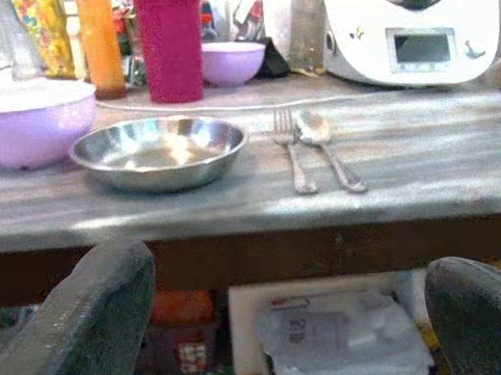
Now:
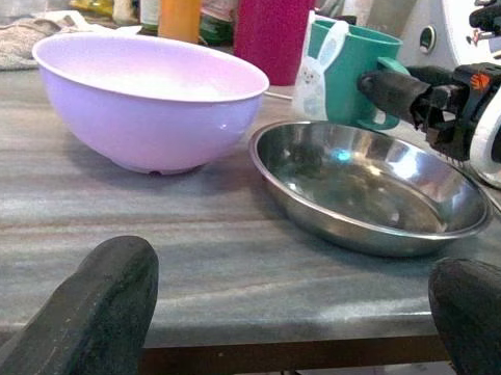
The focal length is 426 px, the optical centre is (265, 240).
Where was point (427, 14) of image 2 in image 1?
[326, 21]
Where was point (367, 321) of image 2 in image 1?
[107, 228]
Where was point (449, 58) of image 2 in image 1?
[341, 56]
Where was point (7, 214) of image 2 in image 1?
out of view
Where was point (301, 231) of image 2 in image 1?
[103, 186]
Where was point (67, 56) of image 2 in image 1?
out of view
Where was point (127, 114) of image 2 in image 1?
out of view
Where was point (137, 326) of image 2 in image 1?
on the gripper
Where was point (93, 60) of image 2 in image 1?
out of view
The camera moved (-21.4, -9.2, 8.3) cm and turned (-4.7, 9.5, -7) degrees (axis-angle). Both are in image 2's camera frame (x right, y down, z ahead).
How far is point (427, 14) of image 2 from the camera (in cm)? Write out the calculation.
Match in image 1: (326, 21)
Lens distortion: small
With the camera's turn undone = (326, 21) rotated by (4.7, -9.5, 7) degrees = (285, -16)
Shift in x = 285 - 427 = -142 px
Pixels from centre = 285 - 265 = 20 px
Depth = (focal length * move right - pixels from centre * move ahead) / shift = (426 * (-21.4) - 20 * 8.3) / (-142) = (-9116.4 - 166) / (-142) = -9282.4 / (-142) = 65.4 cm
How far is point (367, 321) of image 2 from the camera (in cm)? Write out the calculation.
Match in image 1: (107, 228)
Lens distortion: small
With the camera's turn undone = (107, 228) rotated by (4.7, -9.5, 7) degrees = (24, 165)
Shift in x = 24 - 367 = -343 px
Pixels from centre = 24 - 265 = -241 px
Depth = (focal length * move right - pixels from centre * move ahead) / shift = (426 * (-21.4) - (-241) * 8.3) / (-343) = (-9116.4 - (-2000.3)) / (-343) = -7116.1 / (-343) = 20.7 cm
